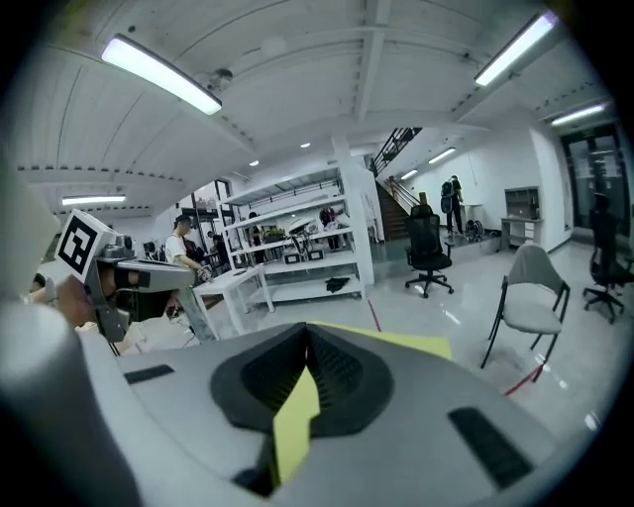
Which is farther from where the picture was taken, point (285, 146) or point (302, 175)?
point (285, 146)

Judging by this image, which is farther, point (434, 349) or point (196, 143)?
point (196, 143)

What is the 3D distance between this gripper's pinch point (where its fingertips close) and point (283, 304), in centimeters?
241.8

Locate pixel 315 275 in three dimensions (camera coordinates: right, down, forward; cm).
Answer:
(14.9, 41.0, 275.8)

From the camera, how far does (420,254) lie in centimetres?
187.5

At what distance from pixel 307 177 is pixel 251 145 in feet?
4.166

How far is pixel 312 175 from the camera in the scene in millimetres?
1916

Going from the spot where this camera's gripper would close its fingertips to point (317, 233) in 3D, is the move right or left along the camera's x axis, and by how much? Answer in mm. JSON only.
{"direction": "right", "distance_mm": 139}

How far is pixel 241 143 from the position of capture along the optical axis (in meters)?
1.886

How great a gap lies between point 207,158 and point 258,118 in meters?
1.215

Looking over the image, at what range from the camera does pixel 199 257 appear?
4444mm

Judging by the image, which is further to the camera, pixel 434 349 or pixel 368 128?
pixel 368 128

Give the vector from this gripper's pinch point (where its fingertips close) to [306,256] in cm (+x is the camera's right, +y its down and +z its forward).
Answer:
(-0.7, -0.6, 211.5)

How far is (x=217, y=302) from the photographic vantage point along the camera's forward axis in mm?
2898

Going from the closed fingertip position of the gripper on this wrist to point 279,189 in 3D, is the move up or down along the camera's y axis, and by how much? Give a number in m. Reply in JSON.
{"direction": "up", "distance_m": 1.090}

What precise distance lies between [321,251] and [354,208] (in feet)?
2.744

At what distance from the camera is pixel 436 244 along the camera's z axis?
5.690ft

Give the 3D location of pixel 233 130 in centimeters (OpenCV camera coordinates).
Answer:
(-106.7, -178.6, 165.8)

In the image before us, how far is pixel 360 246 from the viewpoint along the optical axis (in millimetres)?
2285

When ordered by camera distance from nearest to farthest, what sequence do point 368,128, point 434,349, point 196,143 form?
point 434,349
point 196,143
point 368,128

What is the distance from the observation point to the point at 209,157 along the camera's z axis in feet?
6.988

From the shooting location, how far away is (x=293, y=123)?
194.9cm

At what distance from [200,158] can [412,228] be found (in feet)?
11.966

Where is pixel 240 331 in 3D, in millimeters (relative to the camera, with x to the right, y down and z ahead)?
(-731, 845, 1446)

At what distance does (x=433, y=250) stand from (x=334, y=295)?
5.393ft

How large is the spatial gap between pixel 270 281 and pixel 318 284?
3.378 feet

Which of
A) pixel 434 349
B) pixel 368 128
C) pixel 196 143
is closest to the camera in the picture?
pixel 434 349
